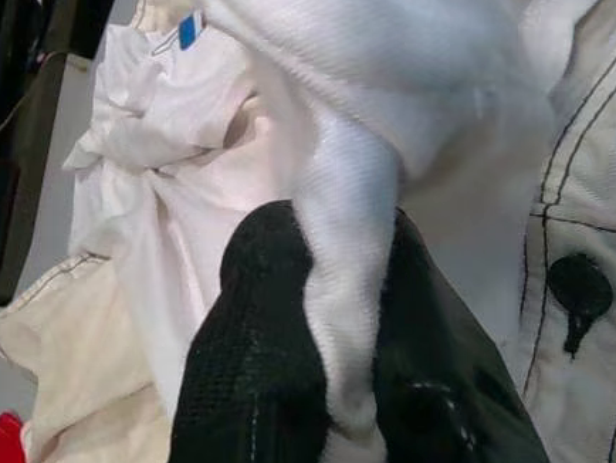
Q1. Range to the white shirt at pixel (x=354, y=74) in mm? No need to be exact.
A1. 61

Q2. The spot at (x=605, y=372) vs the spot at (x=327, y=56): is the first one nearer the camera? Reply YES or NO.
A2. NO.

Q3. Need the camera-distance difference: the spot at (x=229, y=134) minus the spot at (x=420, y=439). In mm, please. No need to be exact.
A3. 247

